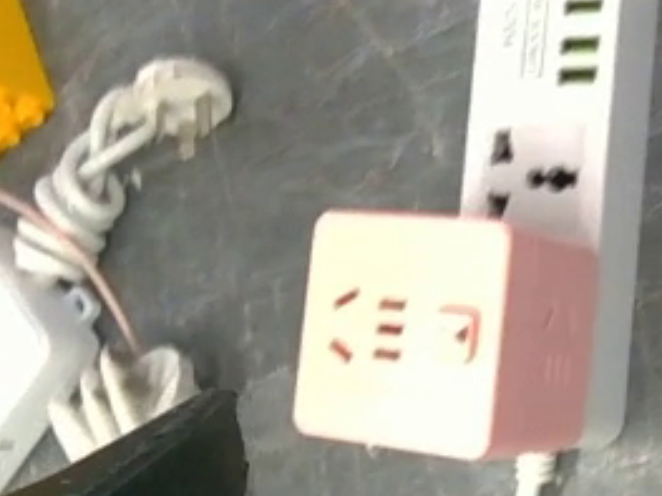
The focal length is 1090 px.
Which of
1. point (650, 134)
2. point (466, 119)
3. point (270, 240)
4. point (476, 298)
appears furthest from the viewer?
point (270, 240)

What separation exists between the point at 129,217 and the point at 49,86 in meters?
0.08

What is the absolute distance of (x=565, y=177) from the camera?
1.056 feet

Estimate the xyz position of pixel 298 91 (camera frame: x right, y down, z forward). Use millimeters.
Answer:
(-10, -59, 428)

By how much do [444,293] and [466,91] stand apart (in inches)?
5.14

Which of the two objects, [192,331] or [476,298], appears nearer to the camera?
[476,298]

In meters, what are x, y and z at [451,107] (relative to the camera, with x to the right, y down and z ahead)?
(0.043, -0.050, 0.385)

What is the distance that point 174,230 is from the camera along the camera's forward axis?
457 mm

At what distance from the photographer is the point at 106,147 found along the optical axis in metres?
0.46

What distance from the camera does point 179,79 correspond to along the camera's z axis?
1.398ft

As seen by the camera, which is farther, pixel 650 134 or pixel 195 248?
pixel 195 248

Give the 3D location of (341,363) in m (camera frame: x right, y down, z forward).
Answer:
(0.004, 0.030, 0.287)

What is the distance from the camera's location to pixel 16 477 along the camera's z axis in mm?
494

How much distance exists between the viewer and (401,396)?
27.5cm

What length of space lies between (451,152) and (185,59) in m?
0.12

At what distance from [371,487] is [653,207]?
14.0 cm

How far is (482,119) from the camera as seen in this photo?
1.122 ft

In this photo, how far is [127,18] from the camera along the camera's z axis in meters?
0.49

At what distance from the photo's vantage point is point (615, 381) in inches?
12.81

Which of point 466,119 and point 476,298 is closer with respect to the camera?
point 476,298

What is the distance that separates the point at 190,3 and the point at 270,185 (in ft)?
0.30

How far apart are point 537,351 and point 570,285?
0.03 m

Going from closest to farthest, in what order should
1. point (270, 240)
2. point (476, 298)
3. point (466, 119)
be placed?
point (476, 298), point (466, 119), point (270, 240)
